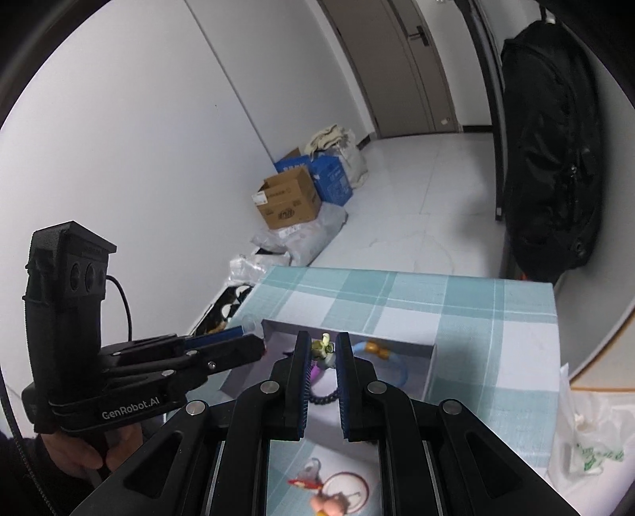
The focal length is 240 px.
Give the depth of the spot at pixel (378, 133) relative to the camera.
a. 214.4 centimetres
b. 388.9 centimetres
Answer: a
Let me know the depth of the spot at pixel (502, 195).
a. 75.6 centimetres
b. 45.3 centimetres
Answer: a
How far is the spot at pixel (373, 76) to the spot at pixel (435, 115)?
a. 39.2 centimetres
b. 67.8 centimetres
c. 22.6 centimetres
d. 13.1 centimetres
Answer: b
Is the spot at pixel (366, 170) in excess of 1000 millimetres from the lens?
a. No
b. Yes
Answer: b
